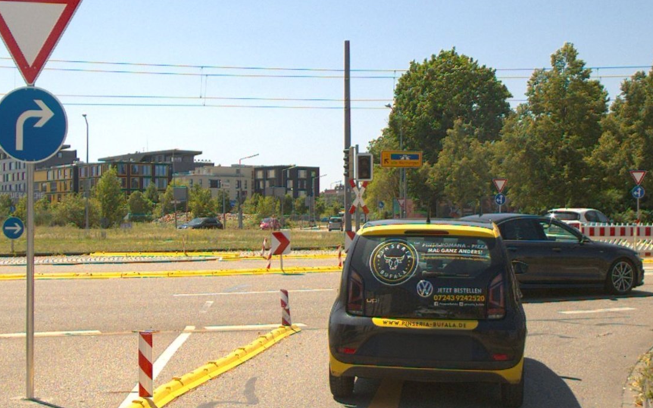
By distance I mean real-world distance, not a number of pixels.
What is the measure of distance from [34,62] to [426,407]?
425 centimetres

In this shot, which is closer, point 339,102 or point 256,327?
point 256,327

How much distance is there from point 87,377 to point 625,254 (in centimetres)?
2332

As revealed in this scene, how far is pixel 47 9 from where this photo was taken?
815 centimetres

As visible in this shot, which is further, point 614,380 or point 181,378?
point 614,380

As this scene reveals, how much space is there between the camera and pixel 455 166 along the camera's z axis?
250 ft

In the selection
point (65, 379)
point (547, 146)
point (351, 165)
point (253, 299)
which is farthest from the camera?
point (547, 146)

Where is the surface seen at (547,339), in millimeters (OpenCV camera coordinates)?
(2766, 1616, 12160)

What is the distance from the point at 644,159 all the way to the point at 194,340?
55.9 m

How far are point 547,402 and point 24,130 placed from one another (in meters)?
4.97

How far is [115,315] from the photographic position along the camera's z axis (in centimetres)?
1395

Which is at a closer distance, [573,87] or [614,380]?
[614,380]

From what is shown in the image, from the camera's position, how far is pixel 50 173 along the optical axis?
27.5 feet

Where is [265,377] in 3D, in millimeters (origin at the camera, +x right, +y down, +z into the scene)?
(-577, 1567, 9094)

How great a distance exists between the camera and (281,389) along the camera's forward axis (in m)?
8.44

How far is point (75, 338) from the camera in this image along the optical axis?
38.1 ft

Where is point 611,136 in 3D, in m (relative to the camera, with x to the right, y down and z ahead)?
(18.87, -4.25, 64.78)

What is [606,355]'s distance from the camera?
428 inches

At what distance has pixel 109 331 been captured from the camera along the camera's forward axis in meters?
12.4

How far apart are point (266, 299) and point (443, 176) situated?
205ft

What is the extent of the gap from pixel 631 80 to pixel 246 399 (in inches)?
2405

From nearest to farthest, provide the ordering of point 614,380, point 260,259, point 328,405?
point 328,405, point 614,380, point 260,259

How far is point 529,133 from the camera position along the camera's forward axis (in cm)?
6819
